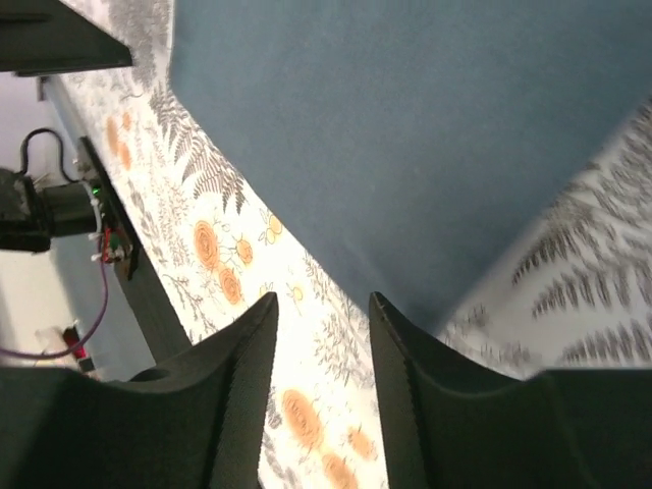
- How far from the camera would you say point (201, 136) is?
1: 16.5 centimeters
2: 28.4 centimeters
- 2
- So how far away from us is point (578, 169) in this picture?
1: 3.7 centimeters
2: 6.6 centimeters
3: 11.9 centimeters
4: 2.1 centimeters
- 3
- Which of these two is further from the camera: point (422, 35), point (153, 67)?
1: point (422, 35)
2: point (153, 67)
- 2
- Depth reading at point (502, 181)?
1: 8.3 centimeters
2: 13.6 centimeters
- 2
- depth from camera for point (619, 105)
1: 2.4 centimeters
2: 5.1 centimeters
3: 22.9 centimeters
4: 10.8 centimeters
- 4
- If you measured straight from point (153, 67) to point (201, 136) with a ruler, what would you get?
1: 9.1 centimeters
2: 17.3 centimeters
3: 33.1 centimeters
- 1
